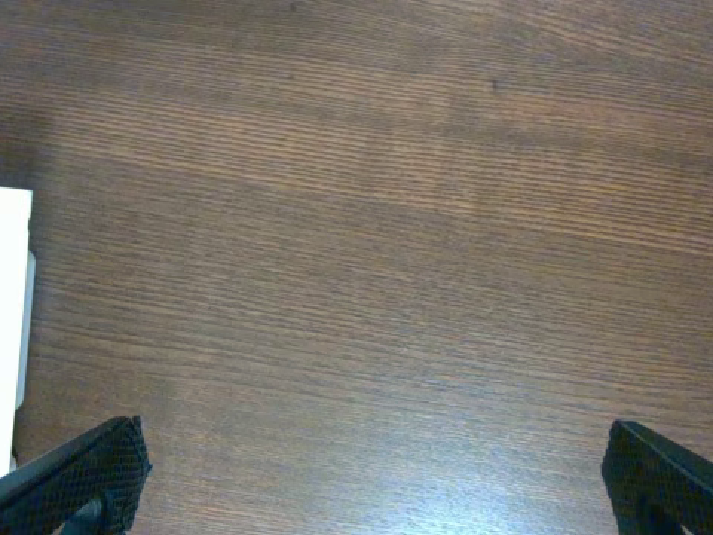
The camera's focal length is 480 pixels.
Operator: Taking the point at (643,468) as the closer one, how much farther is the point at (689,372) (centimeters)? Answer in a sentence.
Robot: The point at (689,372) sits deeper in the scene than the point at (643,468), by 17.0 cm.
Operator: How far away does the point at (446,106) sit from the point where this was shot (centimeters)? Answer in a sentence.
Robot: The estimated depth of the point at (446,106) from the camera is 24.8 cm.
Operator: I'd like the distance from the camera to the point at (547,51). Report lengths in centimeters. Answer in a sentence.
Robot: The camera is separated from the point at (547,51) by 24.8 cm.
Operator: Range to the point at (40,150) (centimeters)? Answer in a sentence.
Robot: In this image, the depth of the point at (40,150) is roughly 24.6 cm.
